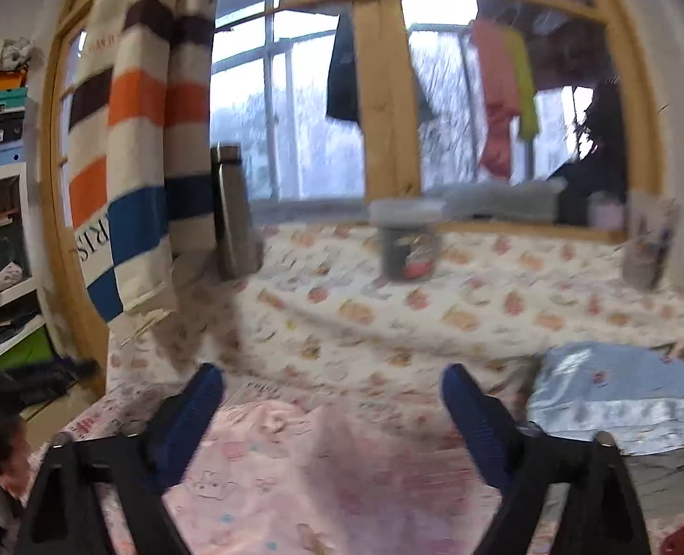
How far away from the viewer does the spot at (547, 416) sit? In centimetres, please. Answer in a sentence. In this image, the depth of the spot at (547, 416) is roughly 23.7 cm.
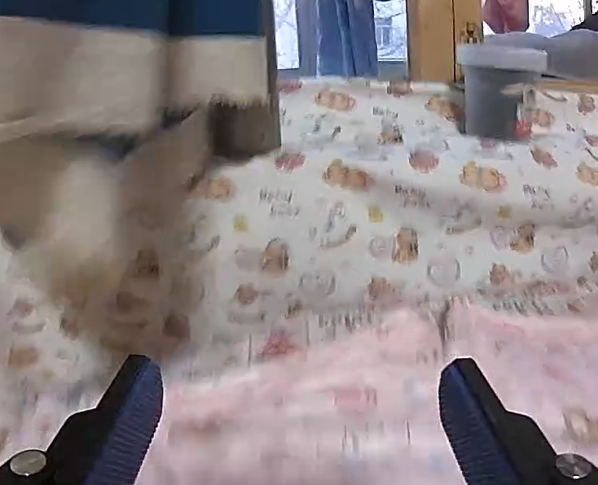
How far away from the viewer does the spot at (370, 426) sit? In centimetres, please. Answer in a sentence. In this image, the depth of the spot at (370, 426) is roughly 32.2 cm.
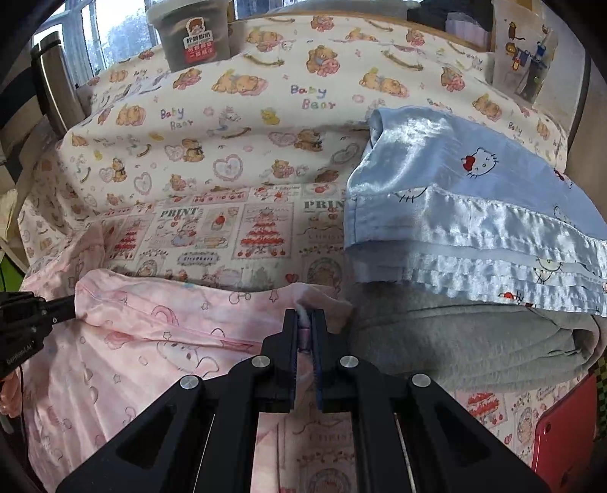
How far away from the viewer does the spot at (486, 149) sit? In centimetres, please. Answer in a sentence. In this image, the depth of the spot at (486, 149) is roughly 12.5 cm.
